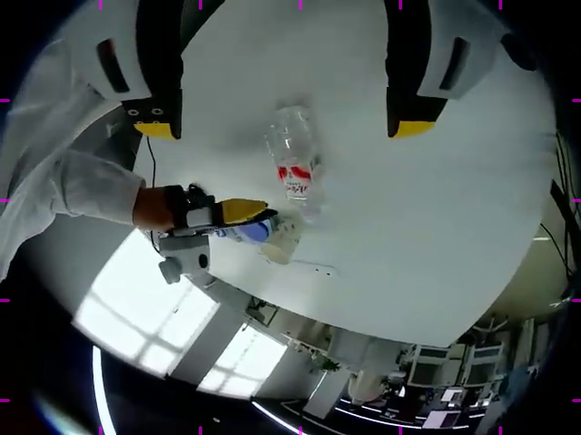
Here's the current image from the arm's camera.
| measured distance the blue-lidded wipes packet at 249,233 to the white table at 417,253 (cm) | 42.1 |
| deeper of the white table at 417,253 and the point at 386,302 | point at 386,302 |
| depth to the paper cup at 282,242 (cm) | 35.3 |
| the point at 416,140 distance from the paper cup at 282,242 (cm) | 27.5 |
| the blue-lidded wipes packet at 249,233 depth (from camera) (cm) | 53.2 |
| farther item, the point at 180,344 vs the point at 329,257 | point at 180,344 |
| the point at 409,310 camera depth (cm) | 41.4 |
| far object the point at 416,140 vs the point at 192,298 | point at 192,298 |
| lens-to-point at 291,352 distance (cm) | 400.4 |
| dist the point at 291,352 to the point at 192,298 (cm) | 312.6 |
